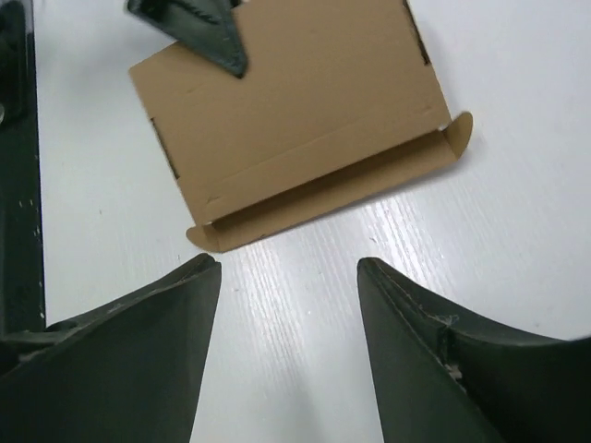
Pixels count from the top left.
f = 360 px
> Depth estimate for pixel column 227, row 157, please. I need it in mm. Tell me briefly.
267 millimetres or so.
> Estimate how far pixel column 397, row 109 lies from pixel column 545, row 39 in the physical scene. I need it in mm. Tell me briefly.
roughly 146 millimetres
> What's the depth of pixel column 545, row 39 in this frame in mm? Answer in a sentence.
The camera is 278 millimetres from pixel column 545, row 39.
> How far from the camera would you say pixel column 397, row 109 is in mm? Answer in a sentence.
I'd say 243 millimetres.
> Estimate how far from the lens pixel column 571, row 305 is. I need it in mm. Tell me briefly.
Roughly 226 millimetres.
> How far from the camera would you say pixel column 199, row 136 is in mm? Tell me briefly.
267 millimetres or so.
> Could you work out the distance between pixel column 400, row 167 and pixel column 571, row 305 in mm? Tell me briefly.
approx 140 millimetres
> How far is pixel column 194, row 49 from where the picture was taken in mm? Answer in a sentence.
It's roughly 252 millimetres from the lens.
